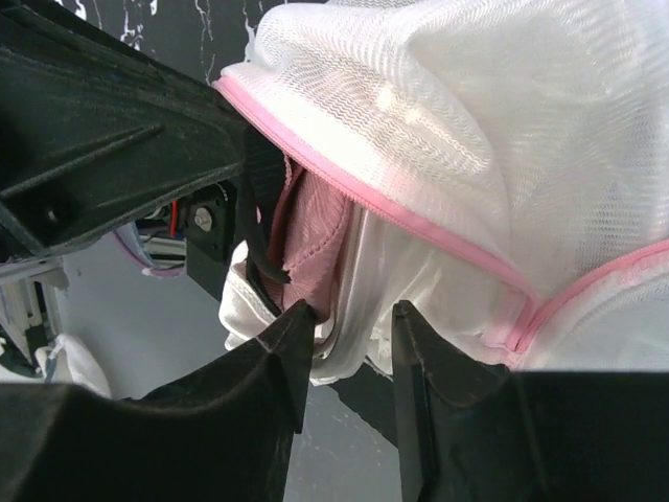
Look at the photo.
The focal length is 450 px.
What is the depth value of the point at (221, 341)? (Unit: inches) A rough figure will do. 17
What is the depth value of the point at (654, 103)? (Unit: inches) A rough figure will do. 5
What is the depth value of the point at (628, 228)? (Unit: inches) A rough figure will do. 6
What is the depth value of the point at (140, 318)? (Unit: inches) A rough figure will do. 21
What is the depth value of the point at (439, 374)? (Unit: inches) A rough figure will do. 3
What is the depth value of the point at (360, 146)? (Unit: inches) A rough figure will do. 5
